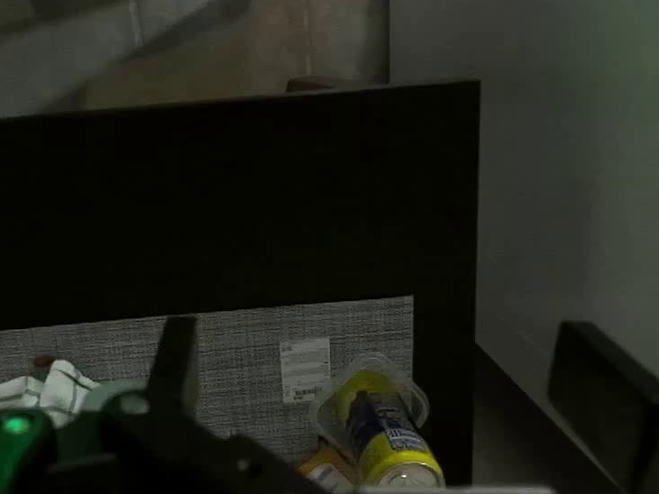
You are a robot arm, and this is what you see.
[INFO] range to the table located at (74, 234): 527 millimeters.
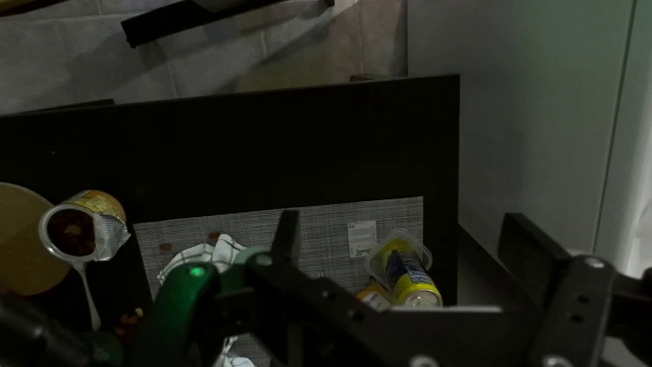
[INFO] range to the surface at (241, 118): 528 millimeters.
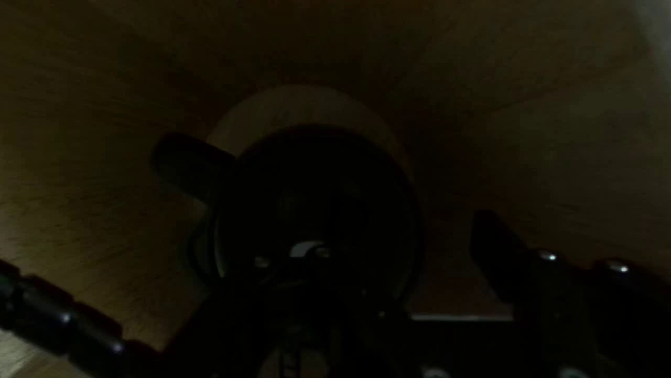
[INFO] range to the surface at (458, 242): 215 millimeters.
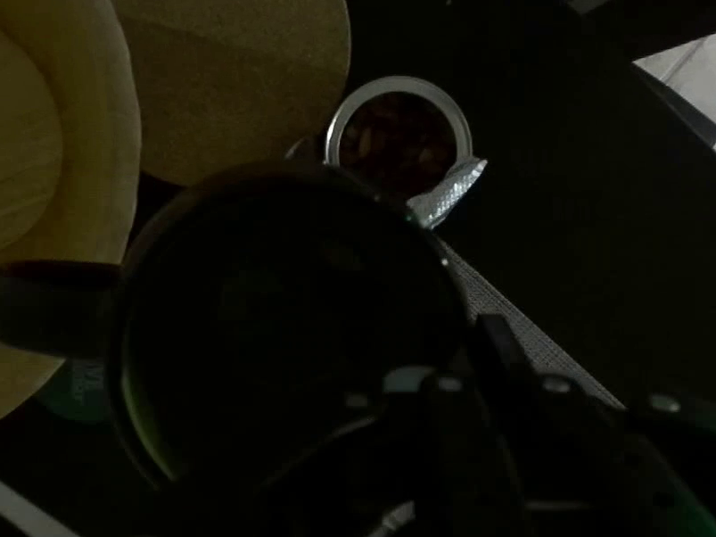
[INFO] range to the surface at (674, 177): 461 millimeters.
